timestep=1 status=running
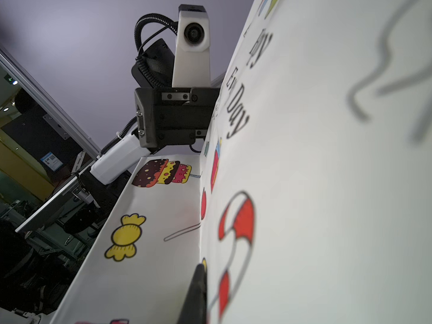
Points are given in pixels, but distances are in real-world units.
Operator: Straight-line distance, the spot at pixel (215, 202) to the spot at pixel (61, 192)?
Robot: 93.0 cm.
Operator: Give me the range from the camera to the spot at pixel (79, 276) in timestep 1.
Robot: 9.8 cm.
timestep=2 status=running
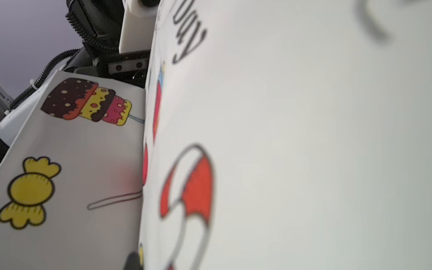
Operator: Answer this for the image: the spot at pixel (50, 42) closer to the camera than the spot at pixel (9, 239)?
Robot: No.
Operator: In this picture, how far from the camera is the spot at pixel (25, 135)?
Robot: 12.2 cm.
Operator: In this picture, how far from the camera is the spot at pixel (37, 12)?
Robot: 62.6 cm.
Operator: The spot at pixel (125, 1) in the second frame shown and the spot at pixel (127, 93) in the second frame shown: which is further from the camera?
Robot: The spot at pixel (125, 1) in the second frame shown.
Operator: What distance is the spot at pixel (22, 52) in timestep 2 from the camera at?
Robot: 66.4 cm.
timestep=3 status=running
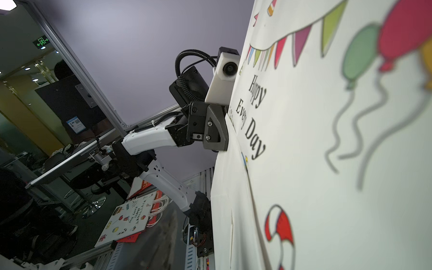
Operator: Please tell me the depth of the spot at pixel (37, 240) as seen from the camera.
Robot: 208.5 cm.
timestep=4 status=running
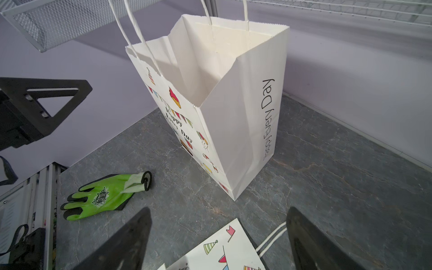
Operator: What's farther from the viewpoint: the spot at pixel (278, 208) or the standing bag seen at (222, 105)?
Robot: The spot at pixel (278, 208).
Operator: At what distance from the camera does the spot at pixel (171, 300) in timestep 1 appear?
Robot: 9.6 cm.
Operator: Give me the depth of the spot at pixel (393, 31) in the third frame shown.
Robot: 4.0 cm.
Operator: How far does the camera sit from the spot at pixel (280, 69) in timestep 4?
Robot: 19.5 cm.
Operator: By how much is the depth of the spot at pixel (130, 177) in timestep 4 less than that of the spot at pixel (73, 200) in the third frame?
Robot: 250.5 cm.
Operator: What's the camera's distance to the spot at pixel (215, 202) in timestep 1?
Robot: 9.9 cm.
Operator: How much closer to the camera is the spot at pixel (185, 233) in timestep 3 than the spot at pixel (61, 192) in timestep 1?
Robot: 11.1 cm.
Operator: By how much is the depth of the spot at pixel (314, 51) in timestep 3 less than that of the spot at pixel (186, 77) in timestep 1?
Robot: 16.3 cm.
